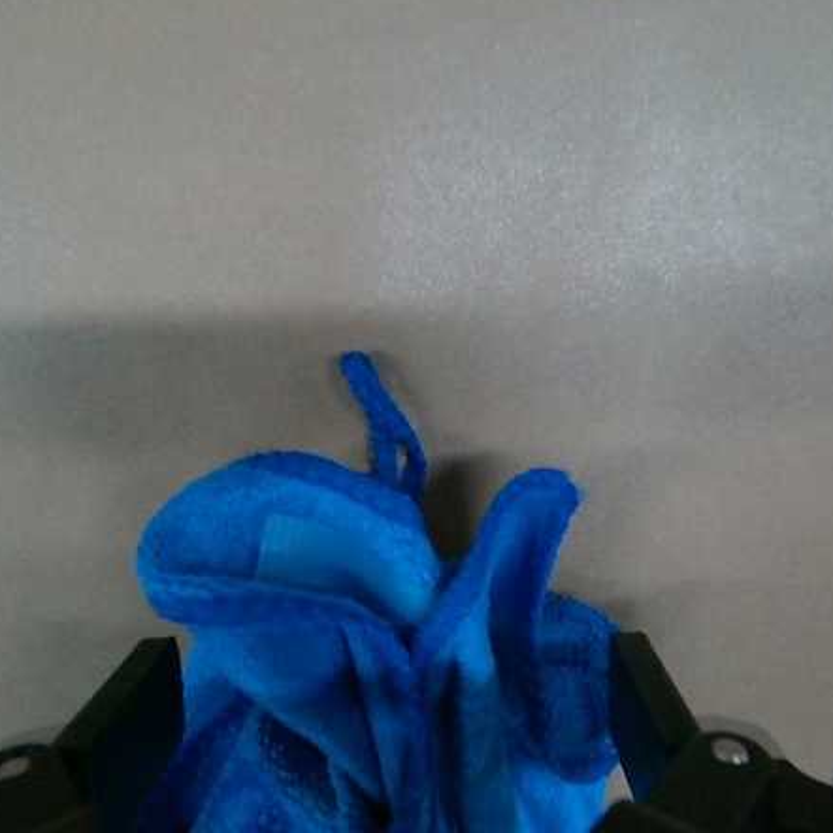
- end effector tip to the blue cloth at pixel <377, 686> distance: 40 mm
